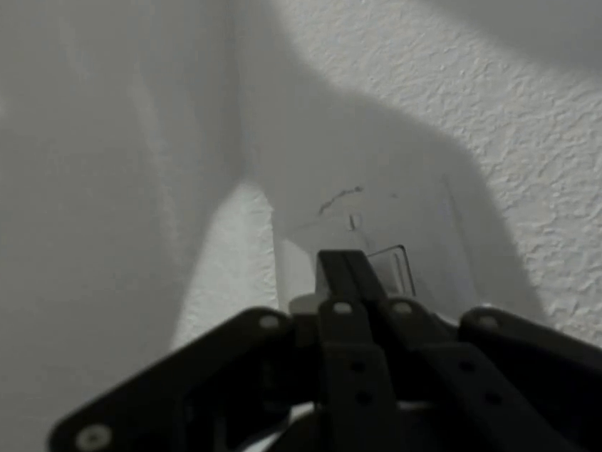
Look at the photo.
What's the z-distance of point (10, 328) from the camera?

It's 12.9cm away.

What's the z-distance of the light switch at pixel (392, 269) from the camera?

It's 18.7cm away.

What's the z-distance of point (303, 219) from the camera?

It's 21.9cm away.

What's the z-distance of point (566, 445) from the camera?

It's 8.0cm away.

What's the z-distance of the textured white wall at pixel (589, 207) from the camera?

It's 16.1cm away.

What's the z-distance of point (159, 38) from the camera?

It's 23.0cm away.

